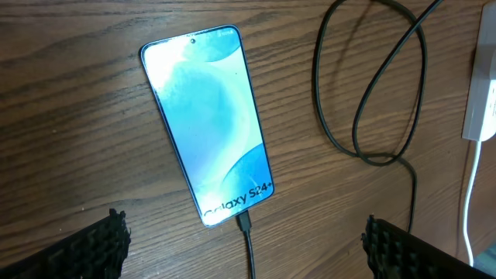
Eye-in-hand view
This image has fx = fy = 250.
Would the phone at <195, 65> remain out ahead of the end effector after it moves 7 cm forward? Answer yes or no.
Yes
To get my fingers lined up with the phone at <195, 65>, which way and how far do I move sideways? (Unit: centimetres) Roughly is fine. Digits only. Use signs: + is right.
-4
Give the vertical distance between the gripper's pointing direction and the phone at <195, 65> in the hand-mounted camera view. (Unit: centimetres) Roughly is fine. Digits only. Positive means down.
-4
